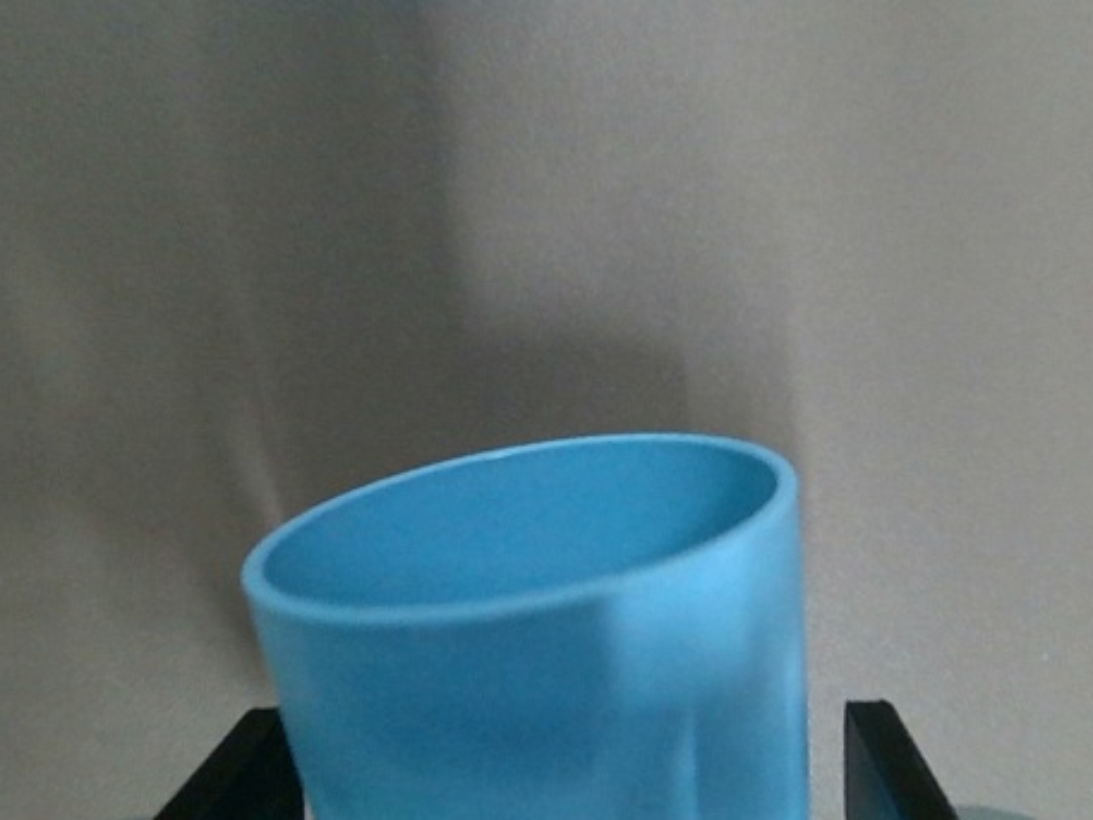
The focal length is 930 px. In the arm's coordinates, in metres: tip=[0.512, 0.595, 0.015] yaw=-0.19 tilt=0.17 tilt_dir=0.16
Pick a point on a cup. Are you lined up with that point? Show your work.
Cup: pixel (547, 732)
Where the gripper would land: (575, 725)
Error right in the picture ≈ -0.008 m
Error up in the picture ≈ 0.022 m
Picture right, in the arm's axes = (cos(yaw), sin(yaw)) = (cos(-0.19), sin(-0.19)) = (0.982, -0.189)
Picture up, in the arm's axes = (-sin(yaw), cos(yaw)) = (0.189, 0.982)
Move = error right * picture right + error up * picture up = -0.008 * (0.982, -0.189) + 0.022 * (0.189, 0.982) = (-0.004, 0.023) m
Target = tip + move = (0.512, 0.595) + (-0.004, 0.023) = (0.508, 0.618) m
Distance to move = sqrt((-0.004)^2 + 0.023^2) = 0.023 m
Lined up (within 0.02 m)? 0.023 >= 0.02, so no
